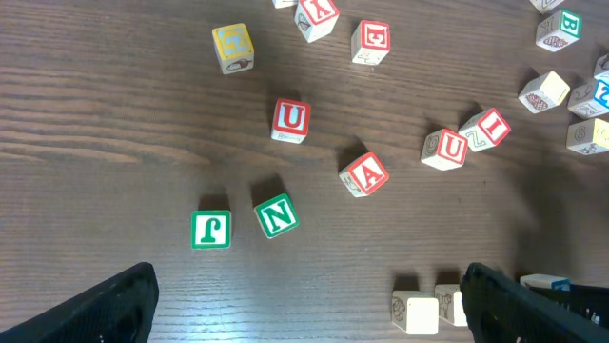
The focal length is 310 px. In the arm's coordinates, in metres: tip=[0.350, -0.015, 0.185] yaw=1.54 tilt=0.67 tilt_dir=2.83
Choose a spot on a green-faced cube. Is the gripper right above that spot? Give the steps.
Green-faced cube: at (210, 220)
Spot straight below the gripper: (260, 245)
Error right in the image ≈ -0.043 m
Error up in the image ≈ 0.022 m
Image right, in the arm's axes = (cos(yaw), sin(yaw)) = (cos(1.54), sin(1.54)) = (0.031, 1.000)
Image up, in the arm's axes = (-sin(yaw), cos(yaw)) = (-1.000, 0.031)
Move = error right · image right + error up · image up = -0.043 · (0.031, 1.000) + 0.022 · (-1.000, 0.031) = (-0.023, -0.042) m
New position = tip + move = (0.350, -0.015) + (-0.023, -0.042) = (0.327, -0.057) m
Length of the move = √((-0.023)² + (-0.042)²) = 0.048 m
Lined up (within 0.02 m)? 0.048 ≥ 0.02, so no
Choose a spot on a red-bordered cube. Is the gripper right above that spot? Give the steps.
Red-bordered cube: at (292, 110)
Spot straight below the gripper: (260, 245)
Error right in the image ≈ 0.022 m
Error up in the image ≈ 0.119 m
Image right, in the arm's axes = (cos(yaw), sin(yaw)) = (cos(1.54), sin(1.54)) = (0.031, 1.000)
Image up, in the arm's axes = (-sin(yaw), cos(yaw)) = (-1.000, 0.031)
Move = error right · image right + error up · image up = 0.022 · (0.031, 1.000) + 0.119 · (-1.000, 0.031) = (-0.118, 0.026) m
New position = tip + move = (0.350, -0.015) + (-0.118, 0.026) = (0.232, 0.011) m
Length of the move = √((-0.118)² + 0.026²) = 0.121 m
Lined up (within 0.02 m)? 0.121 ≥ 0.02, so no
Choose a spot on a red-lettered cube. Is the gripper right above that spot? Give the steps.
Red-lettered cube: at (364, 175)
Spot straight below the gripper: (260, 245)
Error right in the image ≈ 0.089 m
Error up in the image ≈ 0.063 m
Image right, in the arm's axes = (cos(yaw), sin(yaw)) = (cos(1.54), sin(1.54)) = (0.031, 1.000)
Image up, in the arm's axes = (-sin(yaw), cos(yaw)) = (-1.000, 0.031)
Move = error right · image right + error up · image up = 0.089 · (0.031, 1.000) + 0.063 · (-1.000, 0.031) = (-0.060, 0.091) m
New position = tip + move = (0.350, -0.015) + (-0.060, 0.091) = (0.290, 0.076) m
Length of the move = √((-0.060)² + 0.091²) = 0.109 m
Lined up (within 0.02 m)? 0.109 ≥ 0.02, so no
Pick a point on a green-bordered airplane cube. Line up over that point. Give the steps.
Green-bordered airplane cube: at (561, 28)
Spot straight below the gripper: (260, 245)
Error right in the image ≈ 0.332 m
Error up in the image ≈ 0.242 m
Image right, in the arm's axes = (cos(yaw), sin(yaw)) = (cos(1.54), sin(1.54)) = (0.031, 1.000)
Image up, in the arm's axes = (-sin(yaw), cos(yaw)) = (-1.000, 0.031)
Move = error right · image right + error up · image up = 0.332 · (0.031, 1.000) + 0.242 · (-1.000, 0.031) = (-0.232, 0.340) m
New position = tip + move = (0.350, -0.015) + (-0.232, 0.340) = (0.118, 0.325) m
Length of the move = √((-0.232)² + 0.340²) = 0.412 m
Lined up already (within 0.02 m)? 0.412 ≥ 0.02, so no
